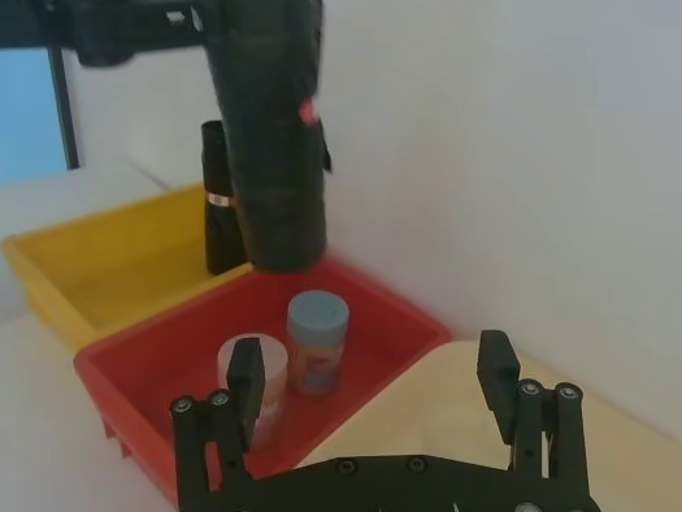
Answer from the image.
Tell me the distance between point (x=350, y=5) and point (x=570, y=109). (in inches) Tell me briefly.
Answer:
Roughly 8.1 in in a straight line.
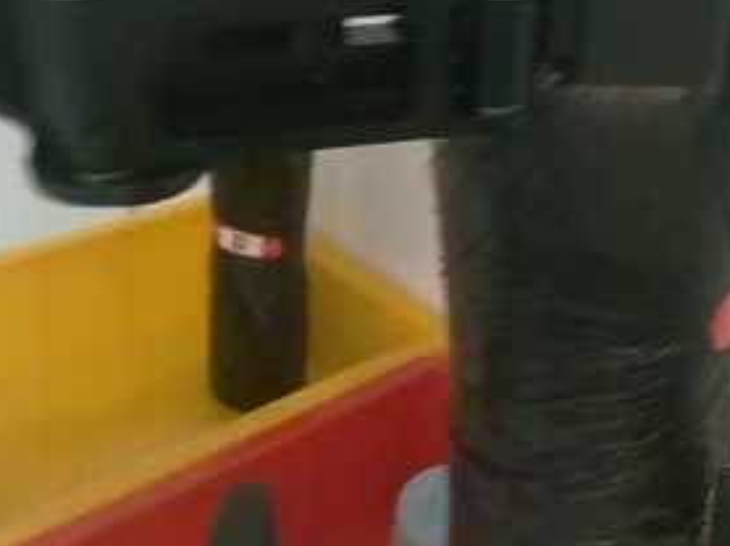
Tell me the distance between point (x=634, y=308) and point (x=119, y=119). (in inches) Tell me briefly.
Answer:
Roughly 2.8 in in a straight line.
